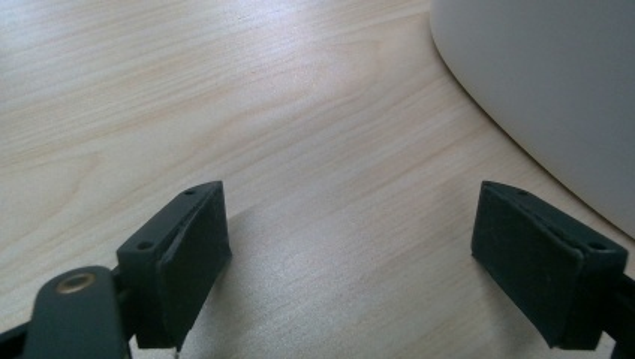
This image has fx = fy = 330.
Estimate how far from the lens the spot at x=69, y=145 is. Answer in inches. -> 5.1 inches.
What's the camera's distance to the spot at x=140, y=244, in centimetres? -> 6.3 centimetres.
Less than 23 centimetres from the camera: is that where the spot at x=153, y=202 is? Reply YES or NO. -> YES.
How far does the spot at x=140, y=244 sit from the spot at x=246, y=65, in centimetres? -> 10.9 centimetres.
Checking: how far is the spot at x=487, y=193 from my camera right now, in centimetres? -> 8.7 centimetres.
